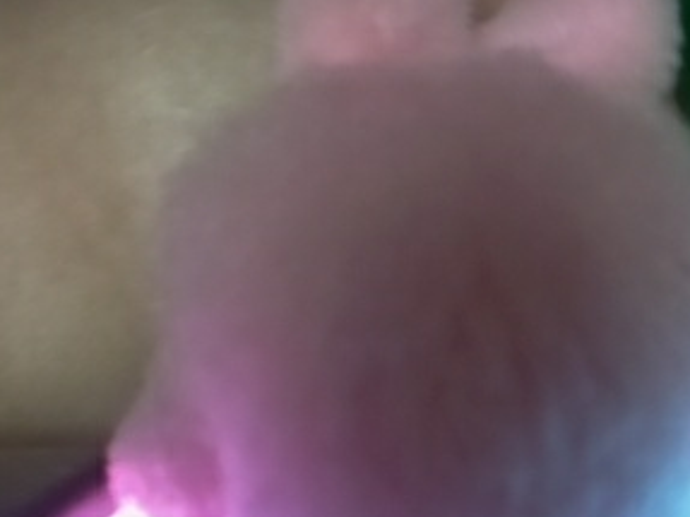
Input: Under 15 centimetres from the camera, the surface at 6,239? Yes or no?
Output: yes
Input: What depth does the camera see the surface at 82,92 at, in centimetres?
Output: About 10.7 centimetres from the camera.
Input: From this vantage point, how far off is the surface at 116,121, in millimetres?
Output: The depth is 106 millimetres.
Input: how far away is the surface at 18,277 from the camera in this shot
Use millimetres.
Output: The depth is 111 millimetres.
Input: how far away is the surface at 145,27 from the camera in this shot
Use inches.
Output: About 4.1 inches from the camera.
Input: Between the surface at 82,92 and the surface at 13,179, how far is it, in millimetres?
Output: approx 16 millimetres
